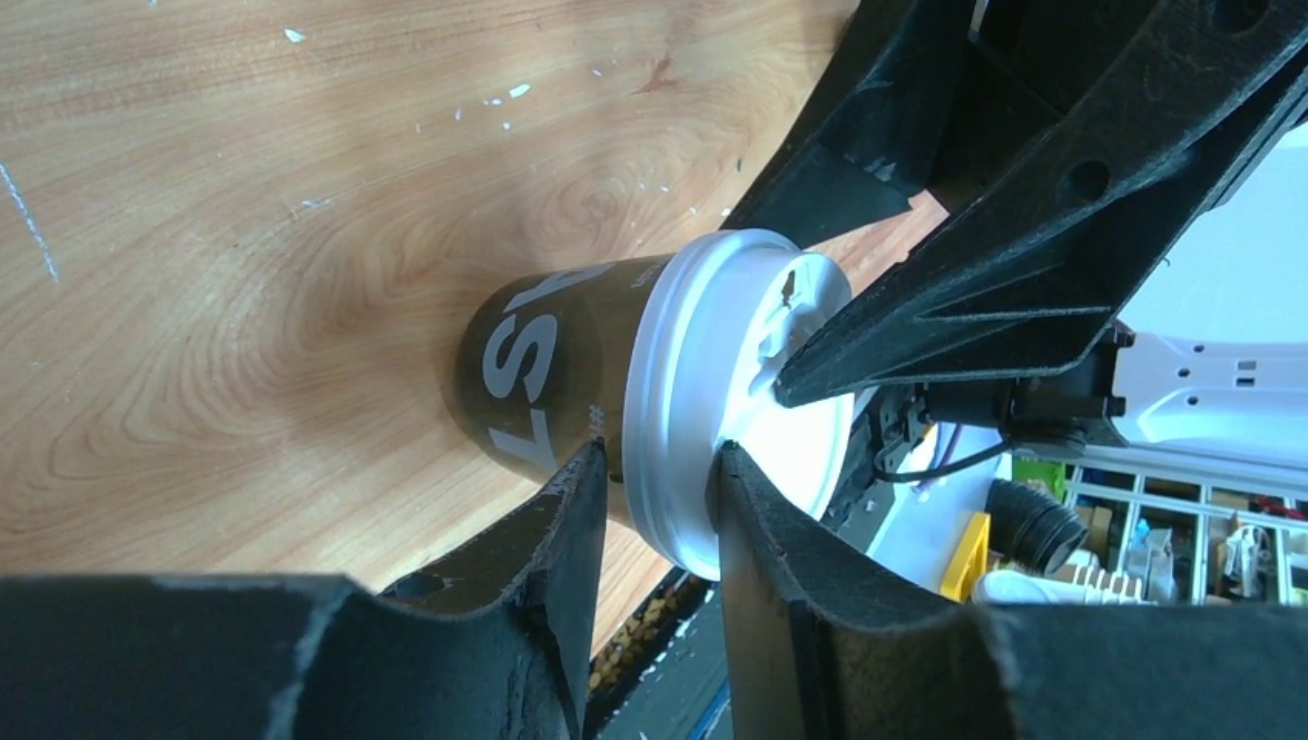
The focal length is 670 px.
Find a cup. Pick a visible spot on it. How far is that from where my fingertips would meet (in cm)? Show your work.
Where the fingertips would meet: pixel (659, 455), depth: about 14.9 cm
Cup: pixel (623, 353), depth: about 14.7 cm
Ahead = object depth - fingertip depth = 14.7 - 14.9 = -0.2 cm
Right of the fingertips: about -0.8 cm
Down from the fingertips: about -2.2 cm
Total distance = sqrt(ahead^2 + right^2 + down^2) = sqrt((-0.2)^2 + (-0.8)^2 + (-2.2)^2) = 2.3 cm
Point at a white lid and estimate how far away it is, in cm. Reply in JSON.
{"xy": [747, 293], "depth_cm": 14.0}
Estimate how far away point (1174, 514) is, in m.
3.754
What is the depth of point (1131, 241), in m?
0.144
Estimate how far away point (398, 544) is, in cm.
19.9
